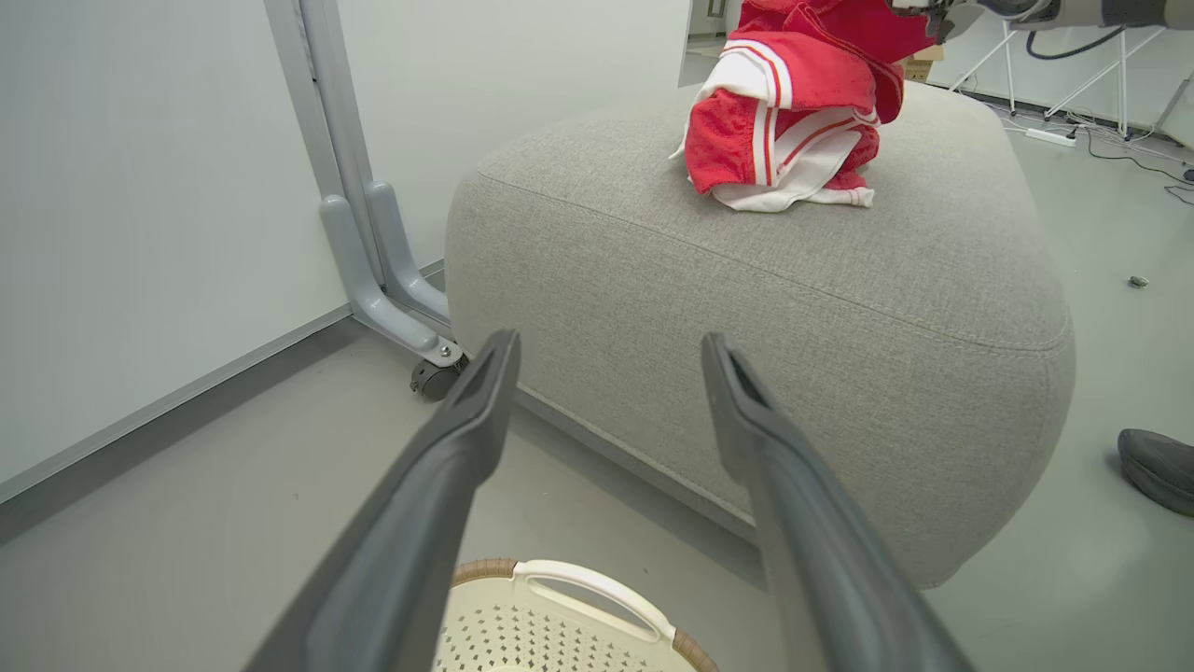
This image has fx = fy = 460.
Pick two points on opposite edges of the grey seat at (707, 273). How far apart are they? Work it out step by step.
Actual span ≈ 51.0 cm
Edges: (454, 201), (1073, 378)
Apparent span = √((1073 − 454)² + (378 − 201)²) = 644 px
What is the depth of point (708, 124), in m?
0.336
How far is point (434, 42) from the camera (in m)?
0.630
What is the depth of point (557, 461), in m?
0.567
